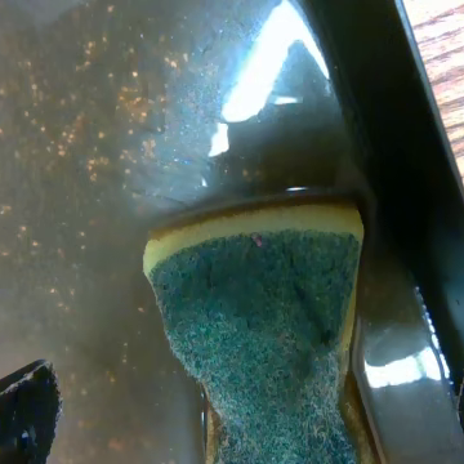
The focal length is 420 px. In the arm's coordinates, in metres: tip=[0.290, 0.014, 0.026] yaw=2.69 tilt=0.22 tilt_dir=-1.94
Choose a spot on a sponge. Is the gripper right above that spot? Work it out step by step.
Sponge: pixel (262, 309)
Where the gripper would land: (257, 378)
Offset right in the picture ≈ 0.002 m
Offset up in the picture ≈ 0.017 m
Picture right, in the arm's axes = (cos(yaw), sin(yaw)) = (cos(2.69), sin(2.69)) = (-0.900, 0.436)
Picture up, in the arm's axes = (-sin(yaw), cos(yaw)) = (-0.436, -0.900)
Move = offset right × picture right + offset up × picture up = 0.002 × (-0.900, 0.436) + 0.017 × (-0.436, -0.900) = (-0.009, -0.014) m
Target = tip + move = (0.290, 0.014) + (-0.009, -0.014) = (0.281, 0.000) m
Distance to move = √((-0.009)² + (-0.014)²) = 0.017 m
Lined up (within 0.02 m)? 0.017 < 0.02, so yes
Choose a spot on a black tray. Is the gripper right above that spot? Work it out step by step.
Black tray: pixel (404, 168)
Where the gripper would land: (257, 378)
Offset right in the picture ≈ 0.040 m
Offset up in the picture ≈ 0.046 m
Picture right, in the arm's axes = (cos(yaw), sin(yaw)) = (cos(2.69), sin(2.69)) = (-0.900, 0.436)
Picture up, in the arm's axes = (-sin(yaw), cos(yaw)) = (-0.436, -0.900)
Move = offset right × picture right + offset up × picture up = 0.040 × (-0.900, 0.436) + 0.046 × (-0.436, -0.900) = (-0.056, -0.024) m
Target = tip + move = (0.290, 0.014) + (-0.056, -0.024) = (0.234, -0.010) m
Distance to move = √((-0.056)² + (-0.024)²) = 0.061 m
Lined up (within 0.02 m)? 0.061 ≥ 0.02, so no
